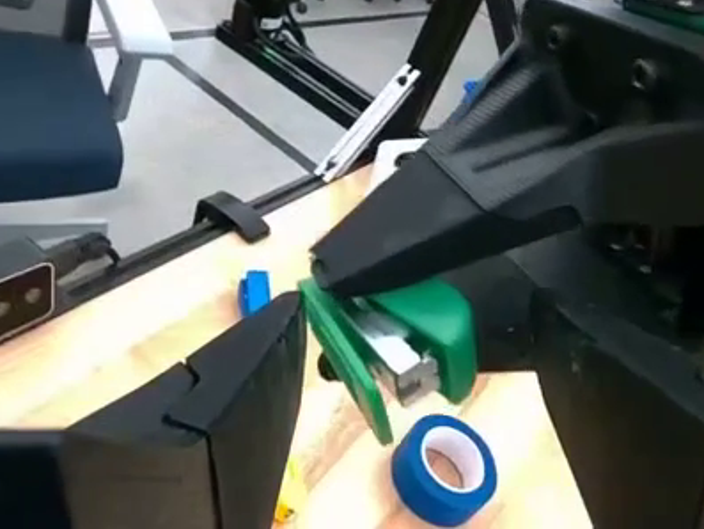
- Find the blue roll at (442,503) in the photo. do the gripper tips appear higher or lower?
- Higher
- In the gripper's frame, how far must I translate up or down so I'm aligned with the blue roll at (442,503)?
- Down by 21.4 centimetres
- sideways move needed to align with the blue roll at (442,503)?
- Right by 3.6 centimetres
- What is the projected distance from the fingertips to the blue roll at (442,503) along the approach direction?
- 15.2 centimetres
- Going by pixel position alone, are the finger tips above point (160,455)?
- Yes
